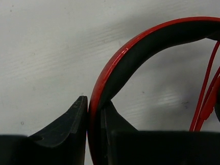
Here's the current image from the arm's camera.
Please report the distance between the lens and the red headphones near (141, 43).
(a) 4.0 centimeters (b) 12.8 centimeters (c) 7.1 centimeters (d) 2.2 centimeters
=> (b)
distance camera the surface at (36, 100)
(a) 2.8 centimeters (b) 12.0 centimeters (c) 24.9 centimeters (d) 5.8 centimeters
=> (c)
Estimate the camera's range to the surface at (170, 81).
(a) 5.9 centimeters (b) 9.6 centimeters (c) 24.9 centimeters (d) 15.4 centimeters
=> (c)
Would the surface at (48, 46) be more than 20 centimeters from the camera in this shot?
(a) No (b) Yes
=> (b)
